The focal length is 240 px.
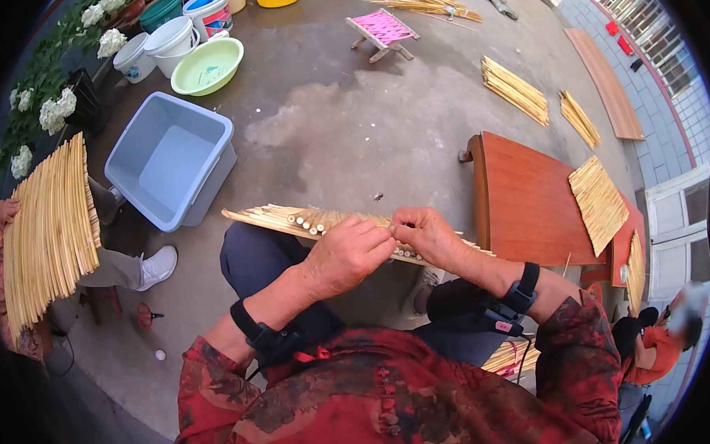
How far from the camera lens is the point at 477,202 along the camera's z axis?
740mm

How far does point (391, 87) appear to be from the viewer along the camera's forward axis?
36.51 inches

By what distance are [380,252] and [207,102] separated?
102.2 cm

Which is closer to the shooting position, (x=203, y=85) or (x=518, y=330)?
(x=518, y=330)

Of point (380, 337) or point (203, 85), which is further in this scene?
point (203, 85)

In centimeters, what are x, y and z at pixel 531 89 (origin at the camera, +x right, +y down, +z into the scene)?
(106.1, -78.6, 101.1)

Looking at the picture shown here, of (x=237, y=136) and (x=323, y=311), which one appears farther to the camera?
(x=237, y=136)

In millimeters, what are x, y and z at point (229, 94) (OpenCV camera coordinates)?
(-541, -548, 842)

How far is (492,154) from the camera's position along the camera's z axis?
0.714 m

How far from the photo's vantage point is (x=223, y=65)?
831 millimetres

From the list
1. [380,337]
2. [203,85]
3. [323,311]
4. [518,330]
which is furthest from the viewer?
[203,85]

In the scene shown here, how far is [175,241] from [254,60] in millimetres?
869

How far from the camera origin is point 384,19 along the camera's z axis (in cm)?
82.7

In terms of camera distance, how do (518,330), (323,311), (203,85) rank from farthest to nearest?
(203,85)
(323,311)
(518,330)

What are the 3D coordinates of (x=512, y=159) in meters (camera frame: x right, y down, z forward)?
(0.571, -0.224, 0.730)

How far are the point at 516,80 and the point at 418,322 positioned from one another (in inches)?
54.78

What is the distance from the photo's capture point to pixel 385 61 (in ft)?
3.129

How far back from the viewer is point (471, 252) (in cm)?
26.8

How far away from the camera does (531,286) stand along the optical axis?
221mm

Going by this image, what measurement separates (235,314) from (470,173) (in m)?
0.952

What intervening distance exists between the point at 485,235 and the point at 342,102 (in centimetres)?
72.0

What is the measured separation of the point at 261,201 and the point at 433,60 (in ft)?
3.456

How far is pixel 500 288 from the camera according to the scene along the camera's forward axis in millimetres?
243
